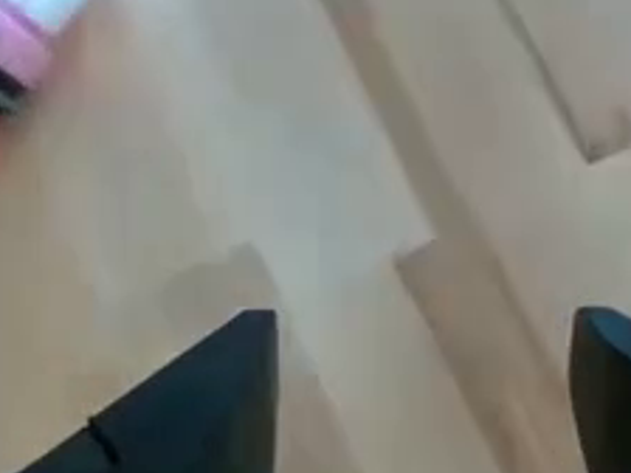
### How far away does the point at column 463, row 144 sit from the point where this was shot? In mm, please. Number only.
241

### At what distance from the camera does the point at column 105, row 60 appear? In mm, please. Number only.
255

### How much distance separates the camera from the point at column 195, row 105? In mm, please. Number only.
250

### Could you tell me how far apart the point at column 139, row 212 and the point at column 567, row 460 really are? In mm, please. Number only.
127

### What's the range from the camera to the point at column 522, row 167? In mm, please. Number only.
238

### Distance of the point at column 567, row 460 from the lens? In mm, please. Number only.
226

